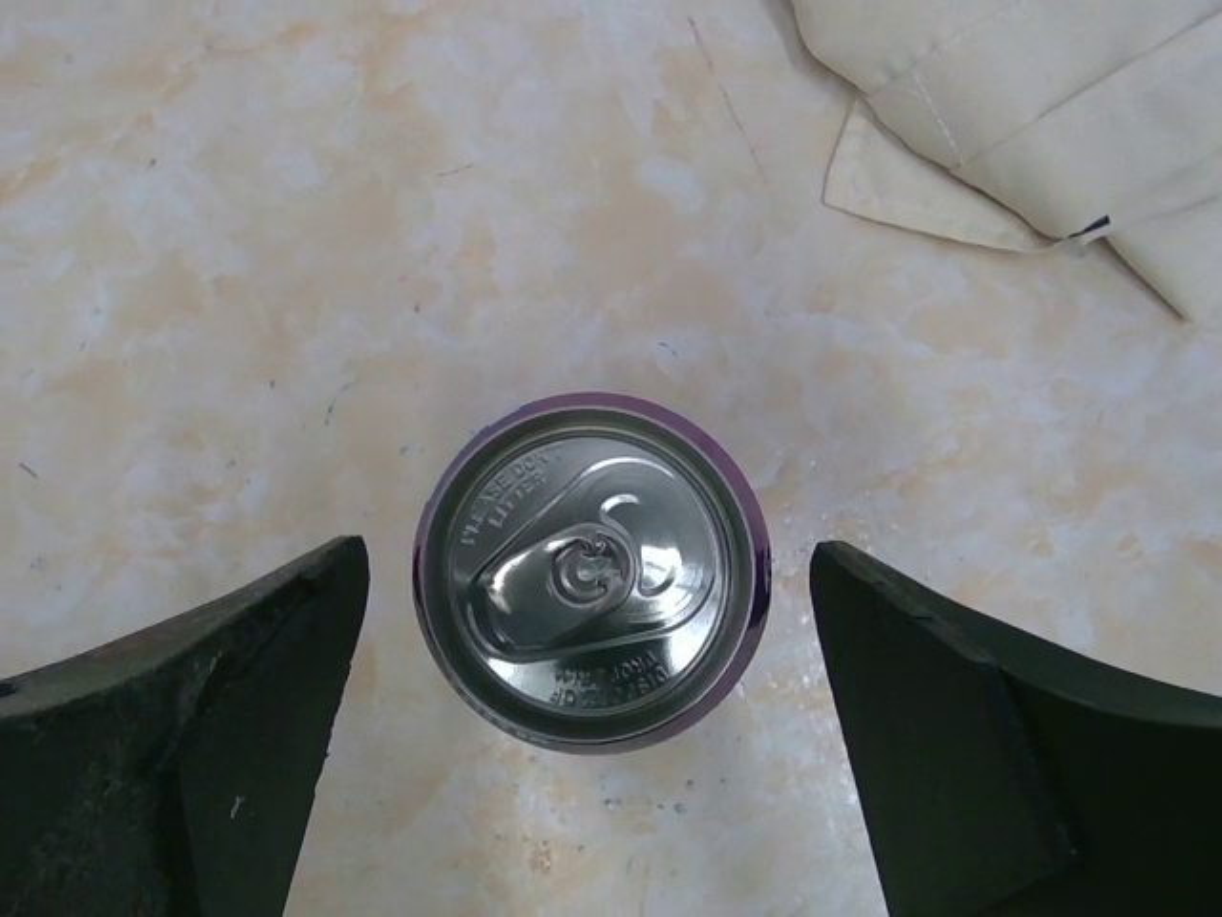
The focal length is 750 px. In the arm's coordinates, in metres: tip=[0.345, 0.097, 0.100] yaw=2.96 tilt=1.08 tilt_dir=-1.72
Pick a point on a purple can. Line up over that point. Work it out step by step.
Purple can: pixel (589, 574)
Spot straight below the gripper: (592, 566)
Offset right in the picture ≈ 0.001 m
Offset up in the picture ≈ -0.004 m
Picture right, in the arm's axes = (cos(yaw), sin(yaw)) = (cos(2.96), sin(2.96)) = (-0.984, 0.181)
Picture up, in the arm's axes = (-sin(yaw), cos(yaw)) = (-0.181, -0.984)
Move = offset right × picture right + offset up × picture up = 0.001 × (-0.984, 0.181) + (-0.004) × (-0.181, -0.984) = (0.000, 0.004) m
New position = tip + move = (0.345, 0.097) + (0.000, 0.004) = (0.345, 0.101) m
Length of the move = √(0.000² + 0.004²) = 0.004 m
Lined up before the move (within 0.02 m)? 0.004 < 0.02, so yes
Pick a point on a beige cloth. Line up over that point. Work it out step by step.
Beige cloth: pixel (1032, 117)
Spot straight below the gripper: (592, 566)
Offset right in the picture ≈ 0.125 m
Offset up in the picture ≈ 0.134 m
Picture right, in the arm's axes = (cos(yaw), sin(yaw)) = (cos(2.96), sin(2.96)) = (-0.984, 0.181)
Picture up, in the arm's axes = (-sin(yaw), cos(yaw)) = (-0.181, -0.984)
Move = offset right × picture right + offset up × picture up = 0.125 × (-0.984, 0.181) + 0.134 × (-0.181, -0.984) = (-0.147, -0.109) m
New position = tip + move = (0.345, 0.097) + (-0.147, -0.109) = (0.198, -0.012) m
Length of the move = √((-0.147)² + (-0.109)²) = 0.183 m
Lined up before the move (within 0.02 m)? 0.183 ≥ 0.02, so no
